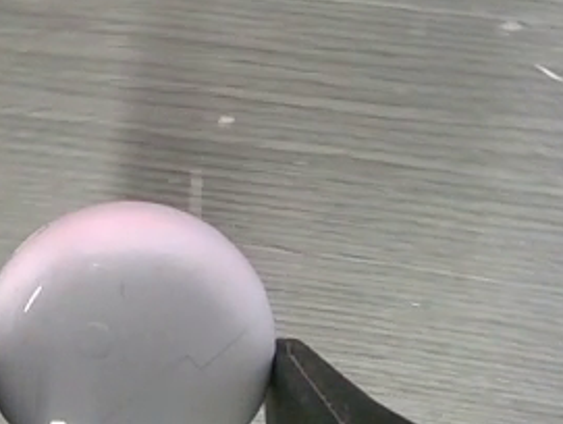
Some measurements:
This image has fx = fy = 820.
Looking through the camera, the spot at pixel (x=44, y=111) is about 25.1 cm away.
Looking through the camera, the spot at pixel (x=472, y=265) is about 26.2 cm away.
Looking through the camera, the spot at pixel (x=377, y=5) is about 25.3 cm away.
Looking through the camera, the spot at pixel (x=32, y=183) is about 25.3 cm away.
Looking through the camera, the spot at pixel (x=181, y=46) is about 25.2 cm away.
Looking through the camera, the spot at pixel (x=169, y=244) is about 12.7 cm away.
